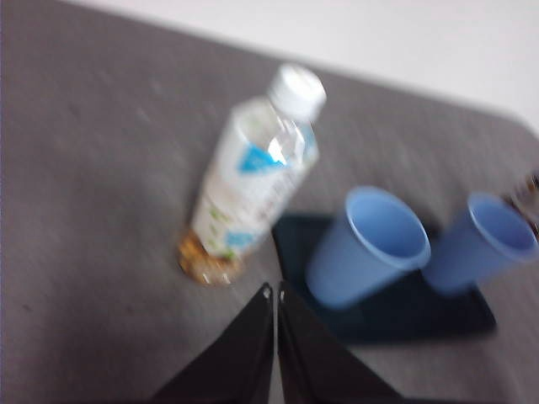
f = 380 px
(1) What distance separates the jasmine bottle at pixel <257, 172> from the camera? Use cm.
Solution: Depth: 25.0cm.
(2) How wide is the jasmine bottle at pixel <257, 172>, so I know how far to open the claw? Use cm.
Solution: 6.3cm, roughly.
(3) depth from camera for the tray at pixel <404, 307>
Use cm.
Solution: It's roughly 42.3cm from the lens.
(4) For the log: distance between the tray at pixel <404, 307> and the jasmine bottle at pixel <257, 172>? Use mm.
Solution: Looks like 268mm.
